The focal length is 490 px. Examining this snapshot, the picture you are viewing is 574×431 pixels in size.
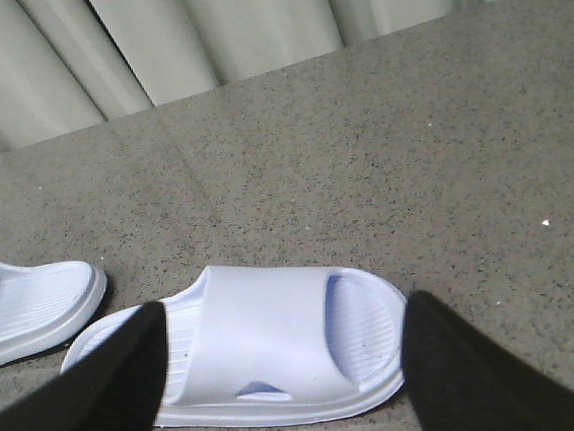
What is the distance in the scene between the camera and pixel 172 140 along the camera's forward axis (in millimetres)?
598

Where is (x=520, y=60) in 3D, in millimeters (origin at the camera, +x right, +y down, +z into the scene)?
(223, -148, 473)

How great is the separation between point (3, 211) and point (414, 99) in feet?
1.654

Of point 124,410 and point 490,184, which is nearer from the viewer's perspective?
point 124,410

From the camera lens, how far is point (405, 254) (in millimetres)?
358

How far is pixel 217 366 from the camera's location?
28.2 centimetres

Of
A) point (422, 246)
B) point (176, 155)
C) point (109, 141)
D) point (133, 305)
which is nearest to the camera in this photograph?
point (422, 246)

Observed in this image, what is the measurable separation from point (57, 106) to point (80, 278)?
14.13 inches

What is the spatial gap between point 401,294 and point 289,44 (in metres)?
0.411

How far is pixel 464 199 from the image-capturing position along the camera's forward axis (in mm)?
375

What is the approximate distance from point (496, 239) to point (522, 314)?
60 millimetres

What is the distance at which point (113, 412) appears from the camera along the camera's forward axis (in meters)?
0.082

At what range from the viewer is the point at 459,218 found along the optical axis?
363mm

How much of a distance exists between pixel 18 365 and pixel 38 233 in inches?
7.05

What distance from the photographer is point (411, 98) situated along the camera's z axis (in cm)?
48.9

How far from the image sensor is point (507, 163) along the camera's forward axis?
384 mm

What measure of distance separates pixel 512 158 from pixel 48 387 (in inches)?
14.98

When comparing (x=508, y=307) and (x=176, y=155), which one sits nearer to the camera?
(x=508, y=307)

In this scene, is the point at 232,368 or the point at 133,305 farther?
the point at 133,305

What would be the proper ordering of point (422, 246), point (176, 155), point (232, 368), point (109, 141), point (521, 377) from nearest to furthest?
point (521, 377) → point (232, 368) → point (422, 246) → point (176, 155) → point (109, 141)

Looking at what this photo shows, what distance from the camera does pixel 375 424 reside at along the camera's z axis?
0.927 feet

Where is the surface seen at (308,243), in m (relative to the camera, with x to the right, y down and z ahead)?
(0.017, 0.023, 0.397)

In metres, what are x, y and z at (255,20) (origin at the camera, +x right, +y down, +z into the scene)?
(-0.039, -0.240, 0.606)
